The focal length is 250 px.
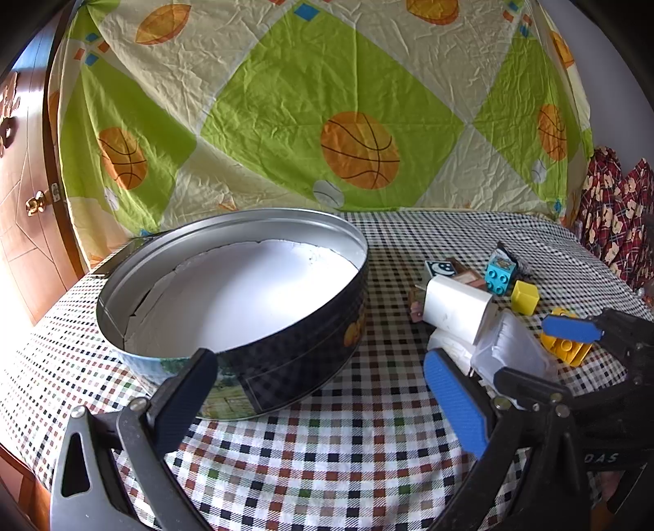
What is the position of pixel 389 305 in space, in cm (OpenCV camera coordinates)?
(7.0, 2.6, 24.3)

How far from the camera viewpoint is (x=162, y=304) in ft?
0.820

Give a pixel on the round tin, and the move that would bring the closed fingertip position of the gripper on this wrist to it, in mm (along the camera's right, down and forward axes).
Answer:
[245, 229], offset (-107, -106, 212)

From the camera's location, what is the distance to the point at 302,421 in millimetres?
144

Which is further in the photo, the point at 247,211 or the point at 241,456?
the point at 247,211

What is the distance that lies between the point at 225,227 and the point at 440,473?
1.194ft

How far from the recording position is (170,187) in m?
0.438

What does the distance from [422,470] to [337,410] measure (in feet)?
0.231

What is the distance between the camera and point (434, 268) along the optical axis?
0.790ft

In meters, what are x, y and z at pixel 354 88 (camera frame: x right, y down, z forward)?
(0.063, -0.343, 0.351)

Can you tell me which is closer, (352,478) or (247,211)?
(352,478)

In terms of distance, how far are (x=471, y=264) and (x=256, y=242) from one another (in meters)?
0.310

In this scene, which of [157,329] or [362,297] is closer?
[362,297]

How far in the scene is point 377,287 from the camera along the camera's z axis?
0.272 m

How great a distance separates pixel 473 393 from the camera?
69mm

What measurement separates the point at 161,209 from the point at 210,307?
0.357 m

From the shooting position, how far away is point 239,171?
1.470 ft

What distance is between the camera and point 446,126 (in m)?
0.388
